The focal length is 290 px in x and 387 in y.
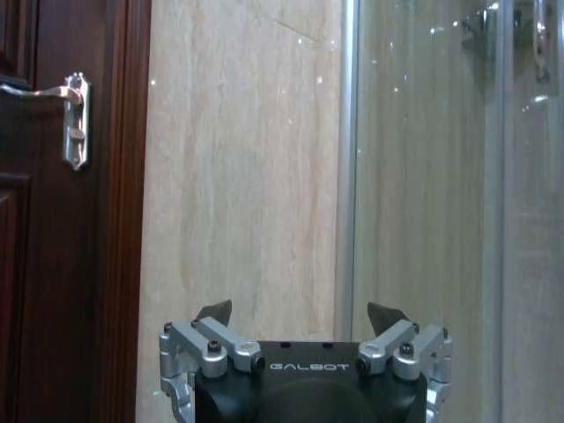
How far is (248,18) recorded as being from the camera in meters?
0.692

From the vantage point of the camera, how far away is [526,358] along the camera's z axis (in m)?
0.475

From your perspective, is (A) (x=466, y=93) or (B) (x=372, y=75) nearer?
(A) (x=466, y=93)

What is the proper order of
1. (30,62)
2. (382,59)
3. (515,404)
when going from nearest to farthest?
(515,404) → (30,62) → (382,59)

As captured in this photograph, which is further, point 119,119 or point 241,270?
point 241,270

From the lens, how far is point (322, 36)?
0.808m

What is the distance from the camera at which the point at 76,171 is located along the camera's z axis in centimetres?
58.9

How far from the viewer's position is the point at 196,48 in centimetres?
62.8

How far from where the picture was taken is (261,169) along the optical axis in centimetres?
70.4

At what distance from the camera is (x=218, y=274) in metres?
0.645

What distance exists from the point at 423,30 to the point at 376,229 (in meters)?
0.373

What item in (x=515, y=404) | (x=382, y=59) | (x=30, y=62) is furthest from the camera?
(x=382, y=59)

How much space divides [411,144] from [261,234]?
15.45 inches

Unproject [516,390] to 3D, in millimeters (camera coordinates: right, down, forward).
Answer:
(392, 223, 479)

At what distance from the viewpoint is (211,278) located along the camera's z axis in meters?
0.637

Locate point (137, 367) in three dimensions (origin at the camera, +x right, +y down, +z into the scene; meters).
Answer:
(-0.290, 0.225, 0.562)

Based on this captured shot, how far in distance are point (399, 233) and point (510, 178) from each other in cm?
23.8

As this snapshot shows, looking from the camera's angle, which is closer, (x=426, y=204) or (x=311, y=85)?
(x=426, y=204)

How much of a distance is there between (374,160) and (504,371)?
0.447 m

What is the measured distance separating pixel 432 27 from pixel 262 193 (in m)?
0.484

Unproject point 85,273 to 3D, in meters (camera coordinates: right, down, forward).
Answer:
(-0.413, 0.091, 0.592)

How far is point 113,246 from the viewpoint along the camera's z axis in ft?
1.750

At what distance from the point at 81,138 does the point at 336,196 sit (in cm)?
62.0
